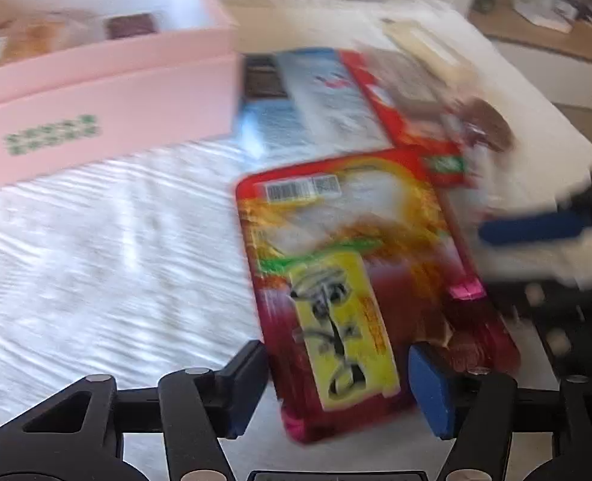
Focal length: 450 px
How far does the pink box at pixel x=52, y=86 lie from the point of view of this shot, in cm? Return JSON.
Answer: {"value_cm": 17.3}
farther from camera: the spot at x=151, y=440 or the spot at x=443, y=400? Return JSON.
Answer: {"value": "spot at x=151, y=440"}
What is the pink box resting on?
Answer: The pink box is resting on a white, textured surface.
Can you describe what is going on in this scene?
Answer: A dark gripper is reaching toward a shiny red packet with a yellow label on a white surface. Behind the packet are several other wrapped items, and a pink box holding some things stands at the upper left. Another dark object with a blue part can be seen at the right edge.
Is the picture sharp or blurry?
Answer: The picture is rather blurry, especially in the background.
